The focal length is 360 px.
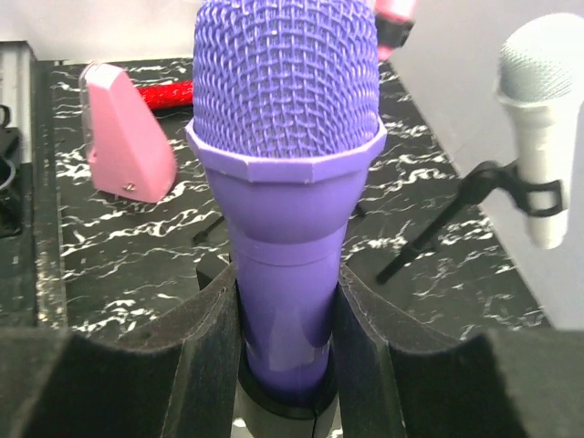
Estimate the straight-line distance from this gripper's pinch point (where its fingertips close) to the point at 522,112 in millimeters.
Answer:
183

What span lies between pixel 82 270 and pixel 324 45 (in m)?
0.528

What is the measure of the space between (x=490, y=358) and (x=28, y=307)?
1.872 feet

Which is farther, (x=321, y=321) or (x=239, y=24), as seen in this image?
(x=321, y=321)

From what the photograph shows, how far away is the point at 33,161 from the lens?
1.850 feet

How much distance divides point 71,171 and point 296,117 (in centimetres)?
60.6

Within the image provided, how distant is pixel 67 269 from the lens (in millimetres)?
490

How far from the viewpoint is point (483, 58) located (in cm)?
61.9

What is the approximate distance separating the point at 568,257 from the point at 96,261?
704 millimetres

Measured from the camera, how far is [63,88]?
0.637 meters

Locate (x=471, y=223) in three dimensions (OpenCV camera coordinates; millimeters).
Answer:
(329, 1, 655)

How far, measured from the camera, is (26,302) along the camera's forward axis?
1.523ft

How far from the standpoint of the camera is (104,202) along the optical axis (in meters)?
0.547

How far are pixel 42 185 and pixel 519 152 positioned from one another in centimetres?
62.3

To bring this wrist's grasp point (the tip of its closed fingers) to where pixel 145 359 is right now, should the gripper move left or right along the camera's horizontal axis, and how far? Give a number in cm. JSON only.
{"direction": "left", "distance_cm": 1.7}

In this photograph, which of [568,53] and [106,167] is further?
[106,167]

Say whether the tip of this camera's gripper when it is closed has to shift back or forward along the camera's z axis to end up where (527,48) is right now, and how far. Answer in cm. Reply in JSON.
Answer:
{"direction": "forward", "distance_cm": 4.9}

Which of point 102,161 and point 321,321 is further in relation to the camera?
point 102,161

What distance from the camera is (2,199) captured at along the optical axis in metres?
0.510

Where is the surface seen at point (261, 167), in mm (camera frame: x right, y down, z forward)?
(-6, -11, 74)

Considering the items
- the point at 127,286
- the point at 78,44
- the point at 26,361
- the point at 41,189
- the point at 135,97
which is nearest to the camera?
the point at 26,361

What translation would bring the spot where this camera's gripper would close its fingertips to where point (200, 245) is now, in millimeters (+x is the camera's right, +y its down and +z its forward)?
(-137, 15, 390)

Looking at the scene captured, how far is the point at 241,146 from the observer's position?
7.5 cm

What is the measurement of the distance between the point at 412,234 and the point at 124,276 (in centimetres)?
46.3

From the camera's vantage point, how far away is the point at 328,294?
0.111 metres

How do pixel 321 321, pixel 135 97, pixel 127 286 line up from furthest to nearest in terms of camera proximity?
1. pixel 127 286
2. pixel 135 97
3. pixel 321 321

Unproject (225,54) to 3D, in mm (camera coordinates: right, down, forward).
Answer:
(-13, -33, 69)
